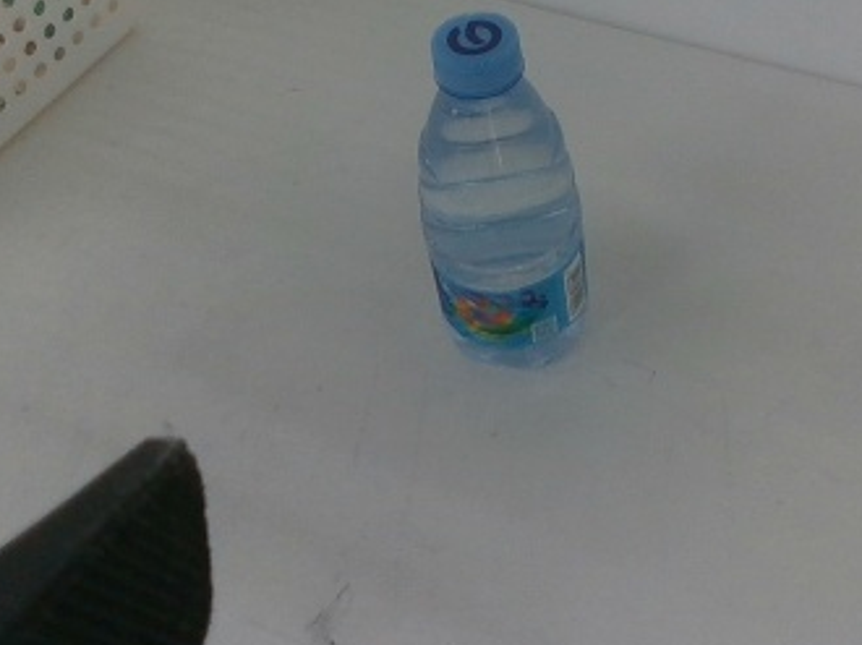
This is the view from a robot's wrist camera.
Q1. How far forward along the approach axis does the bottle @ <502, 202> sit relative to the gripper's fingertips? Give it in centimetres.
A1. 30.8 centimetres

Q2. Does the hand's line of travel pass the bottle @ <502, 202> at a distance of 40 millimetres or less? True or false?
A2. false

